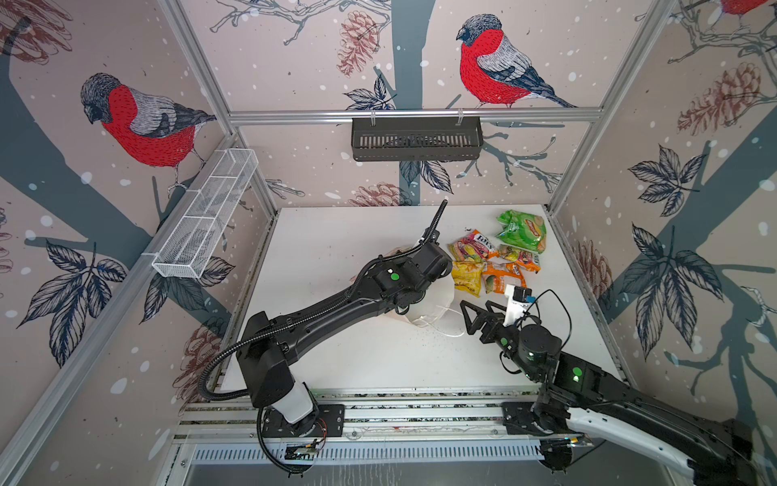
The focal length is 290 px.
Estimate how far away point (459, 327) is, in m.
0.905
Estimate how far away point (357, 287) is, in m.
0.500
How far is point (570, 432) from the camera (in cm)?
72.4
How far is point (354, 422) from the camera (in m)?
0.755
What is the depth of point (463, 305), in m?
0.693
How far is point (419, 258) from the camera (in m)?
0.573
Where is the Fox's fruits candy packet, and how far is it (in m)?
(476, 246), 1.062 m
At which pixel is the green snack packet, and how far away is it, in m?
(527, 230), 1.043 m
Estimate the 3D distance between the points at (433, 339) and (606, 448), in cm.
47.4
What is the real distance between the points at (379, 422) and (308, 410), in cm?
22.4
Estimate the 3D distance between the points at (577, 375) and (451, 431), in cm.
35.8
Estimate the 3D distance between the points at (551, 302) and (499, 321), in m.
0.449
